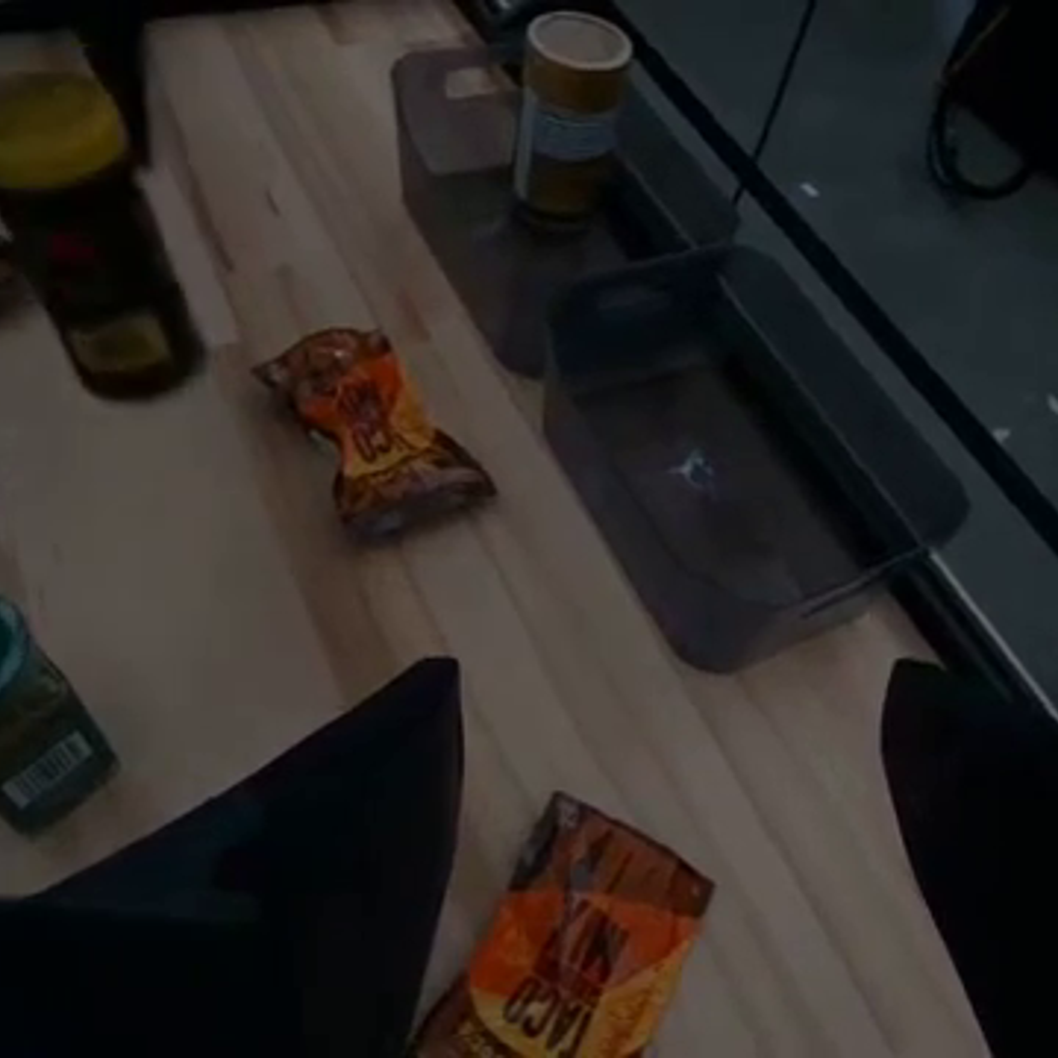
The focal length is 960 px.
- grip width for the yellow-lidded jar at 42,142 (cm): 4
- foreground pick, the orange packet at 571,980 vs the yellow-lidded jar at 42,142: yellow-lidded jar
